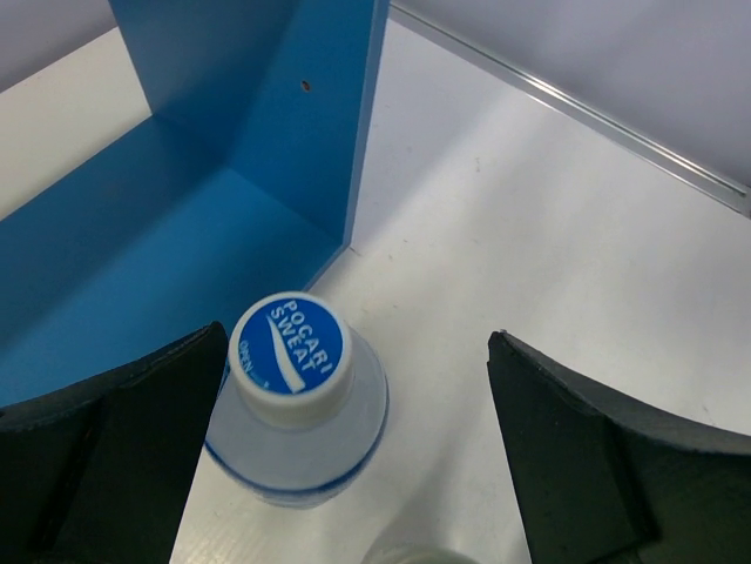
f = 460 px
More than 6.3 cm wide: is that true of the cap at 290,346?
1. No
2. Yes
1.
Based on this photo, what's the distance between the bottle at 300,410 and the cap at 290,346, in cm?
1.5 cm
